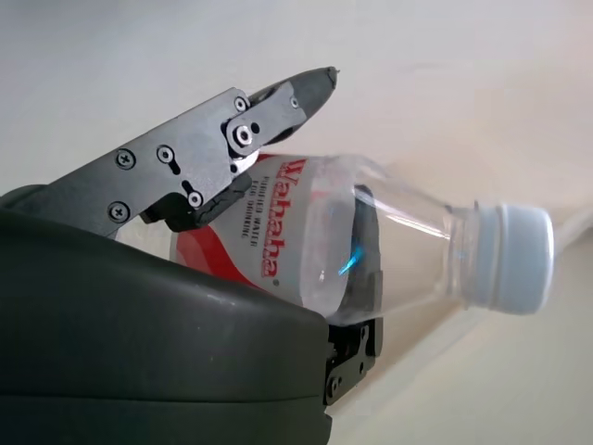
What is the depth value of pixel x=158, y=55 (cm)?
24.4 centimetres.
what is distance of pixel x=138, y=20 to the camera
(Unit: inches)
8.8 inches.
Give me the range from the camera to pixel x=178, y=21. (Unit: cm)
23.9 centimetres.
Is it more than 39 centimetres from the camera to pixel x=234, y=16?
No.
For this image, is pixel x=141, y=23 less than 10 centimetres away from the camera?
No.
